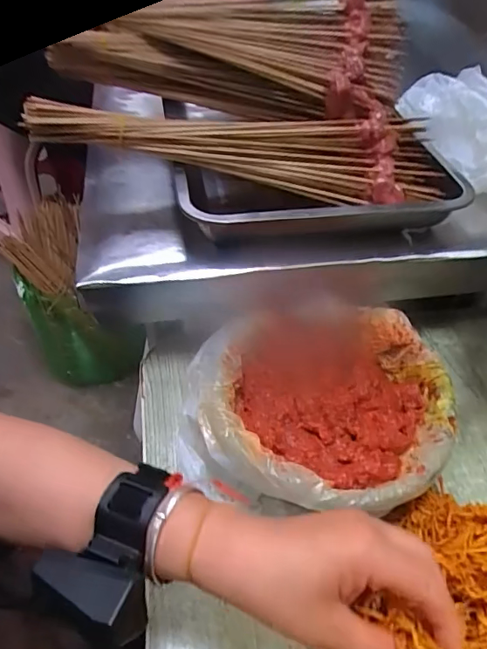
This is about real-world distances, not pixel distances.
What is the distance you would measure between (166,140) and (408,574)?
42.1 cm

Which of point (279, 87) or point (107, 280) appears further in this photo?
point (279, 87)

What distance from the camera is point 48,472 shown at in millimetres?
308

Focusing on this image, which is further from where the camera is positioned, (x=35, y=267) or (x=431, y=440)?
(x=35, y=267)

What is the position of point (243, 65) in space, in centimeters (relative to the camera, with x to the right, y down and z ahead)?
(0.0, -29.4, 55.4)

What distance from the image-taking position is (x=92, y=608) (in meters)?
0.257

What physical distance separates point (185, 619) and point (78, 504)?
14.2 cm

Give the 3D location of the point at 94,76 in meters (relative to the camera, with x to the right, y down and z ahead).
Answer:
(-0.183, -0.306, 0.600)

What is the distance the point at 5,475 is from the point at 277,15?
1.678 ft

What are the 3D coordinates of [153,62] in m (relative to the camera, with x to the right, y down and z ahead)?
(-0.105, -0.305, 0.567)

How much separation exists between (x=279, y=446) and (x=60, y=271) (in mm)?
806

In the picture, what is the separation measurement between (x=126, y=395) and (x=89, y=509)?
2.832ft

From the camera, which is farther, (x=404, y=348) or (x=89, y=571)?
(x=404, y=348)

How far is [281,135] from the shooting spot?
493 mm

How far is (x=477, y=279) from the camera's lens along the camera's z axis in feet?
1.715

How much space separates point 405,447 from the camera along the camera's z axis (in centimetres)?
42.6

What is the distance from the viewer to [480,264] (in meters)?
0.508

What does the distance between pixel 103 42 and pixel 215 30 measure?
131mm

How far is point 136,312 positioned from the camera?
48.3 cm

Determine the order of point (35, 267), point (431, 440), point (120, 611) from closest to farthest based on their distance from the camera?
point (120, 611) < point (431, 440) < point (35, 267)

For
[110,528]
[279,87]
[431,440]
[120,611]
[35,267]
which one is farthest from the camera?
[35,267]

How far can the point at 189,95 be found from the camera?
0.597 m

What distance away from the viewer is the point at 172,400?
49.1 centimetres
